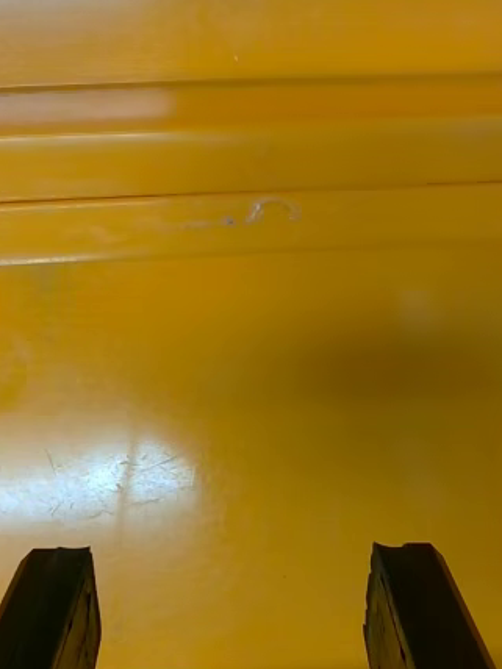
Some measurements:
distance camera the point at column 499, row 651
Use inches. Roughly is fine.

12 in

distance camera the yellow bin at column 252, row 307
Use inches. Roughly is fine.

9 in

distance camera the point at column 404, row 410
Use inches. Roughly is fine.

10 in

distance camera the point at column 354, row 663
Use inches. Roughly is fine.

12 in

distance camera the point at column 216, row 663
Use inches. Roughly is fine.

12 in

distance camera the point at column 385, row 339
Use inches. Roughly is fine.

9 in

